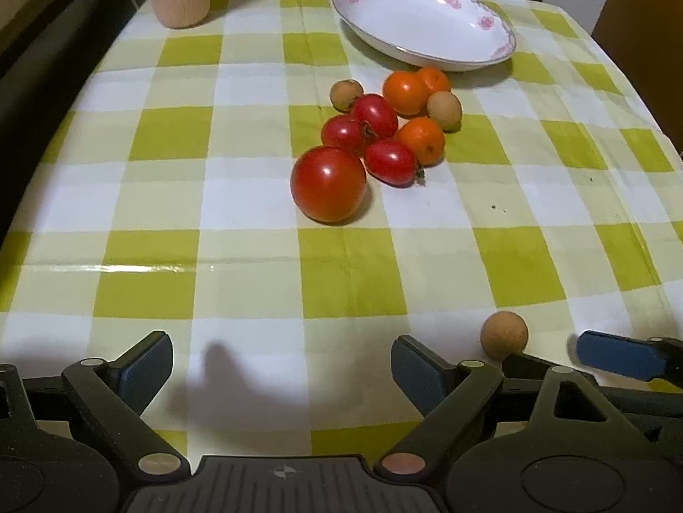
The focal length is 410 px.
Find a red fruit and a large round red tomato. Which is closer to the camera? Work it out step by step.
Red fruit: at (372, 110), depth ≈ 26.1 cm
Large round red tomato: at (326, 177), depth ≈ 21.4 cm
Compare the depths: 21.4 < 26.1
Answer: large round red tomato
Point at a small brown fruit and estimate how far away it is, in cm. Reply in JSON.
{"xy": [443, 105], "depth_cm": 27.2}
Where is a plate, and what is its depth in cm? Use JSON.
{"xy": [422, 22], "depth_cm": 36.3}
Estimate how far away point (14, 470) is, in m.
0.051
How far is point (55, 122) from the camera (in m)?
0.279
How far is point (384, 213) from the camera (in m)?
0.244
